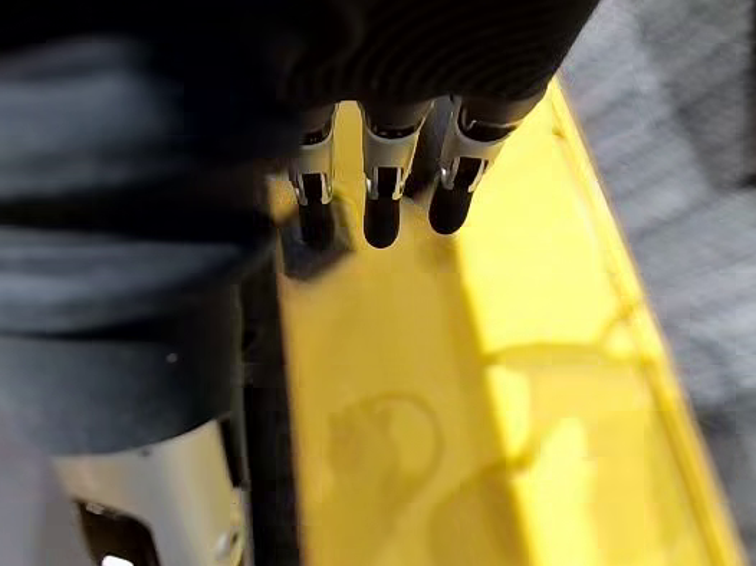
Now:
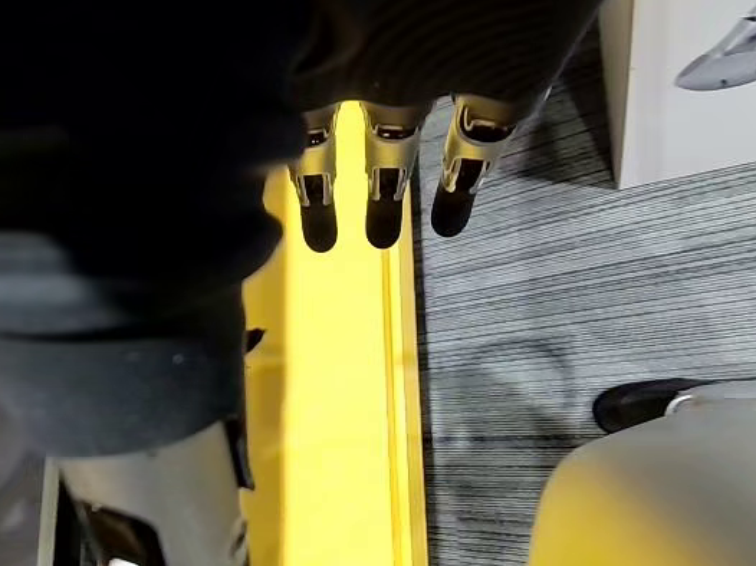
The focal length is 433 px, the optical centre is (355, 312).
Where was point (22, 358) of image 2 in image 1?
on the gripper
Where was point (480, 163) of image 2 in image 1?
on the gripper
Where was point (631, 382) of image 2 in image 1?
out of view
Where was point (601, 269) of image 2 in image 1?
out of view
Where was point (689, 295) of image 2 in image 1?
out of view
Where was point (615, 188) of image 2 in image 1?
out of view
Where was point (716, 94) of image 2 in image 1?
out of view
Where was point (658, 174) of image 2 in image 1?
out of view
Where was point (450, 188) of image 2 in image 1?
on the gripper
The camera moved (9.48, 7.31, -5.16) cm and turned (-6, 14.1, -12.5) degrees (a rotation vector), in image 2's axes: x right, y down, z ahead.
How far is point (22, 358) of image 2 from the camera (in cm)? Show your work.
Match in image 1: it moves with the camera, so can't triangulate
Depth ≈ 5.5 cm
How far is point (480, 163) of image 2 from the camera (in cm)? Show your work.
Match in image 1: it moves with the camera, so can't triangulate
Depth ≈ 13.0 cm
